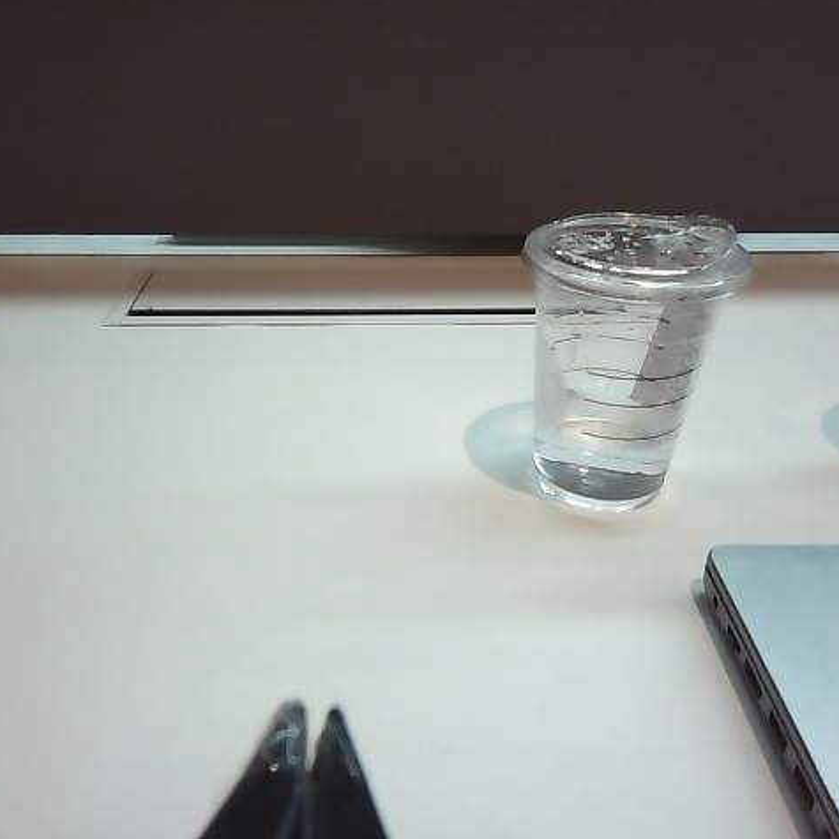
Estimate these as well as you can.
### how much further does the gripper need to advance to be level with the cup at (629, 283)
25.0 centimeters

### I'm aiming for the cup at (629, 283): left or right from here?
right

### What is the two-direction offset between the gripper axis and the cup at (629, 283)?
right by 10.4 centimeters, down by 3.2 centimeters

